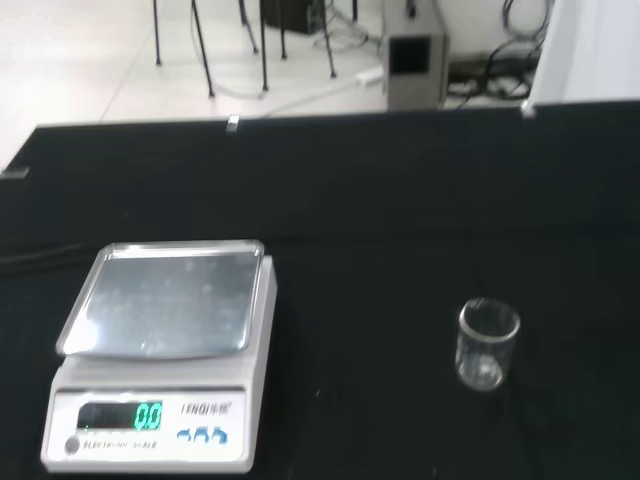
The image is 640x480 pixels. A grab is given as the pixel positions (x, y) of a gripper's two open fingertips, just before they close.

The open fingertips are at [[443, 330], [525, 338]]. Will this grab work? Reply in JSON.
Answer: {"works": true}

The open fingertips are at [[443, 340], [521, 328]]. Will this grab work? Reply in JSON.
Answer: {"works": true}

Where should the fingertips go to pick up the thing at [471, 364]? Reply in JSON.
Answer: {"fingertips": [[446, 329], [525, 346]]}

